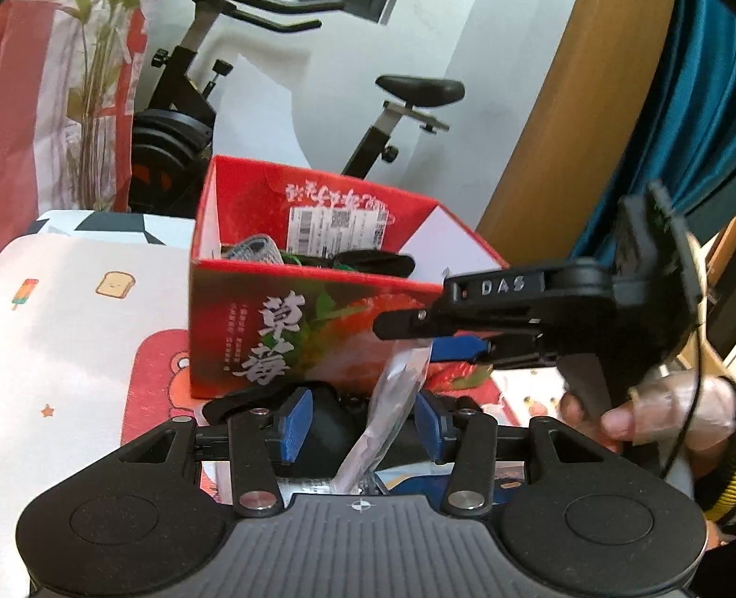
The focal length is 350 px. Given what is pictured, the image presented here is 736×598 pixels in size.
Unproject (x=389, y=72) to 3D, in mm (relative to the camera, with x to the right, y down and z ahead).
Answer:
(79, -793, 1054)

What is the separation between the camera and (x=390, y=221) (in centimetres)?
47.3

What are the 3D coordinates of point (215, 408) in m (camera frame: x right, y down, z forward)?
(-0.106, 0.075, 0.221)

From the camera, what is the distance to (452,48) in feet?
3.364

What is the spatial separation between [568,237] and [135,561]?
3.507 ft

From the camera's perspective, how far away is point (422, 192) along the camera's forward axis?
117.5 centimetres

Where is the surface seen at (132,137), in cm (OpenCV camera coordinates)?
(-61.1, -43.2, 70.3)

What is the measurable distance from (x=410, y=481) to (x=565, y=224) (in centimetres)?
88.3

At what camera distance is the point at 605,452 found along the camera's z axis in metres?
0.066

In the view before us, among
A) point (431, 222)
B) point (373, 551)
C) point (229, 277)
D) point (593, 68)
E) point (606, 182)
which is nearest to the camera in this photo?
point (373, 551)

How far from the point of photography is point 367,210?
0.451m

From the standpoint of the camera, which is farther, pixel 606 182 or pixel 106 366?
pixel 606 182

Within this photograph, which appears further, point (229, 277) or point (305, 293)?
point (305, 293)

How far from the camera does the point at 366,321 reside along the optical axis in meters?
0.254

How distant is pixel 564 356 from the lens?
17.8 centimetres

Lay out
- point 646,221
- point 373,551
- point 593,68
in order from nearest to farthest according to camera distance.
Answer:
point 373,551
point 646,221
point 593,68

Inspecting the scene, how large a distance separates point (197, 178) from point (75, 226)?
514mm

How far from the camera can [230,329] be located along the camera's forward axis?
0.220m

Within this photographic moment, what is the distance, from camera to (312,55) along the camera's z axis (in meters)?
0.957

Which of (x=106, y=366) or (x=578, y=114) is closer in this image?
(x=106, y=366)

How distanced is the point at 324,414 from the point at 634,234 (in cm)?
23.7

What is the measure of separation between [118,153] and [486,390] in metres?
0.828

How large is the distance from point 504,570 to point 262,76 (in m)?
1.107
